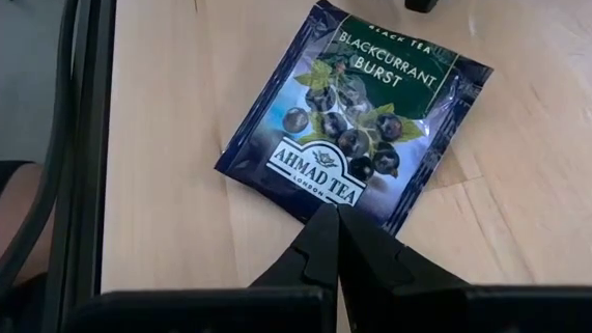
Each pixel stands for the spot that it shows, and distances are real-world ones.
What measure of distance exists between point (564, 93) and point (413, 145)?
53 mm

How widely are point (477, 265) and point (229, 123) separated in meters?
0.08

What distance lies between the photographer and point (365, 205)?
9.4cm

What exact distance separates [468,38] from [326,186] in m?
0.07

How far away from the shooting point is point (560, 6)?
0.368 feet

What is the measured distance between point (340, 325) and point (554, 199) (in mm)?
66

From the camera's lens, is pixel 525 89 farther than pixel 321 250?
Yes

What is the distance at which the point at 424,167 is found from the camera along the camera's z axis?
93 mm

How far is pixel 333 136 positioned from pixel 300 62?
25mm

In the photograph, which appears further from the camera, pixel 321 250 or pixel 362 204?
pixel 362 204

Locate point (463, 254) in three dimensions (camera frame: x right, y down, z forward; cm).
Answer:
(4.4, 2.3, 8.7)

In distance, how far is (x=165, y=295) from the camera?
0.04 m

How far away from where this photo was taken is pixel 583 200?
0.09 meters

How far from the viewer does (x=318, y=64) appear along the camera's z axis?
0.320 feet

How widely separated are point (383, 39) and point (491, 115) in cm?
4.0

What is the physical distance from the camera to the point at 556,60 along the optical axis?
0.345 ft

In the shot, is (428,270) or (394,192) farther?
(394,192)

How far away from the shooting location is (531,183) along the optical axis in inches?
3.56

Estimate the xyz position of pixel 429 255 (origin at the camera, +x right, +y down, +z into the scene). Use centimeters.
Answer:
(3.5, 2.3, 8.8)

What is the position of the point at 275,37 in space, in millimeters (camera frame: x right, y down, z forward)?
(-7, -45, 117)

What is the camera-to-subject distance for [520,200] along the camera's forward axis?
0.09m
